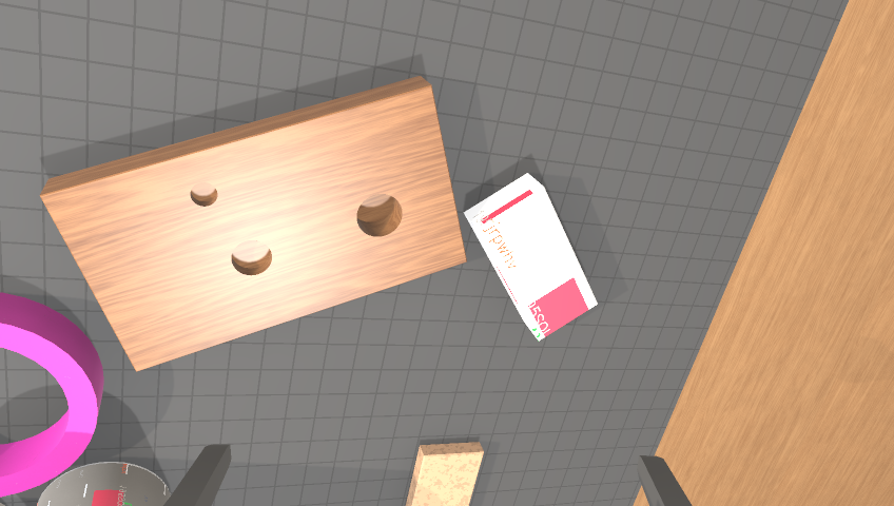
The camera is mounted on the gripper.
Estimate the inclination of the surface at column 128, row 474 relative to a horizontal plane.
about 90°

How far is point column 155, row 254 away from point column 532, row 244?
about 18.2 centimeters

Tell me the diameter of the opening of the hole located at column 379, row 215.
about 2.2 centimeters

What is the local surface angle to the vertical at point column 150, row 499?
about 0°

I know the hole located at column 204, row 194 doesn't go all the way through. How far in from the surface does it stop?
about 0.6 centimeters

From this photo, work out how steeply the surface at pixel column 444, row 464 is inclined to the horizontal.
about 0°

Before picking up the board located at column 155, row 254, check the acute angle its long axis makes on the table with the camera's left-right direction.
about 11°

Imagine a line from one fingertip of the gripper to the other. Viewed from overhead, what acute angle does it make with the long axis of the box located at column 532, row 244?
about 61°

